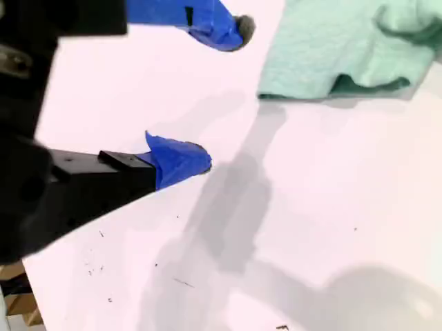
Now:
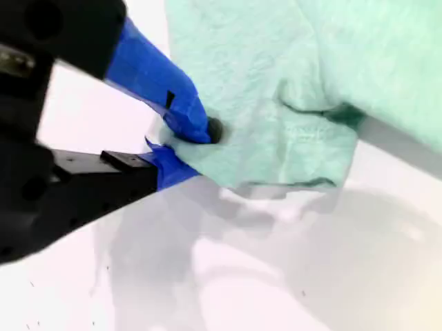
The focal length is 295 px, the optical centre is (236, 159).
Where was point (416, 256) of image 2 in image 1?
out of view
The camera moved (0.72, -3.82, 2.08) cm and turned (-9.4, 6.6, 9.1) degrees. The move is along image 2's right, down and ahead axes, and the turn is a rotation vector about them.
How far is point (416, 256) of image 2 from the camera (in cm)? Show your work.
Match in image 1: out of view, so can't triangulate
Estimated depth: about 10.1 cm
